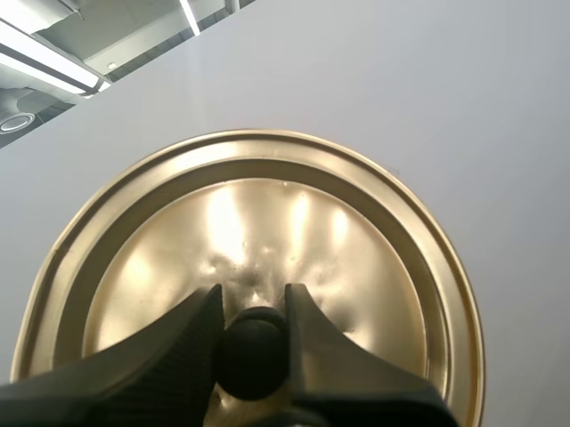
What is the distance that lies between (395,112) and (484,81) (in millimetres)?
92

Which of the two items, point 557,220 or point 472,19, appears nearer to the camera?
point 557,220

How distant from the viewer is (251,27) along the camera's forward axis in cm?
35.4

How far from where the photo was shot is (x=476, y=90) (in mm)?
318

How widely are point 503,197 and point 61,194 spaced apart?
37.1cm

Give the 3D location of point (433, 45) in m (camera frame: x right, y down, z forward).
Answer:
(0.140, -0.164, 0.337)

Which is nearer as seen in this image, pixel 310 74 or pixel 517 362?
pixel 517 362

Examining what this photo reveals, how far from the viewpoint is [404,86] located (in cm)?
32.3

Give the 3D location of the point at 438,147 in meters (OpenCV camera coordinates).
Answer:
(0.128, -0.057, 0.300)

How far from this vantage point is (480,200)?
0.281 metres

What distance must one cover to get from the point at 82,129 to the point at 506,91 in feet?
1.294

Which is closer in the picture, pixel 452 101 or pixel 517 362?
pixel 517 362

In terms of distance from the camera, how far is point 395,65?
332mm

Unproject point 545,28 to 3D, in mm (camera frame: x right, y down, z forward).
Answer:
(249, -181, 336)

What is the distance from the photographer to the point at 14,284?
0.268 m

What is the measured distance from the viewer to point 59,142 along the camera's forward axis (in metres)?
0.316

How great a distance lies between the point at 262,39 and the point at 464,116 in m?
0.209

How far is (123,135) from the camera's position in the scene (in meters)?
0.314

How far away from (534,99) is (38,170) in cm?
45.2

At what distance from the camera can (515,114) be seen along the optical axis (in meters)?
0.307

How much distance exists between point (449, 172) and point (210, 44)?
0.856 feet
